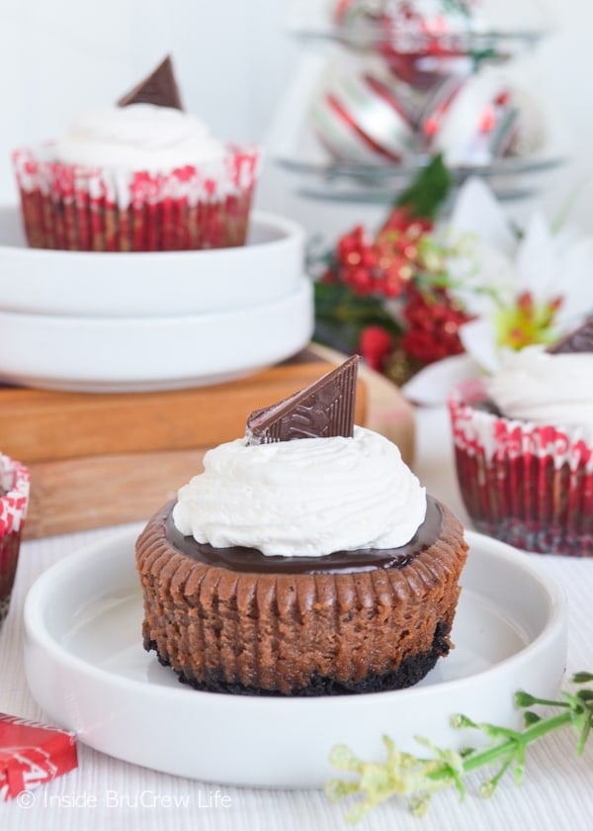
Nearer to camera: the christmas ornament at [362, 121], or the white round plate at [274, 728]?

Going with the white round plate.

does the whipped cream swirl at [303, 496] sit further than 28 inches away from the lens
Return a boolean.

false

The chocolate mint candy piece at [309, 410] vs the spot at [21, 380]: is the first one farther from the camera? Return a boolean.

false

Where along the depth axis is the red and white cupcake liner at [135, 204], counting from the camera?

Somewhere near 19.8 inches.

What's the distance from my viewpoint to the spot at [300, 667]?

14.8 inches from the camera.

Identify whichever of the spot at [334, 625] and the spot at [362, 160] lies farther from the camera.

The more distant is the spot at [362, 160].

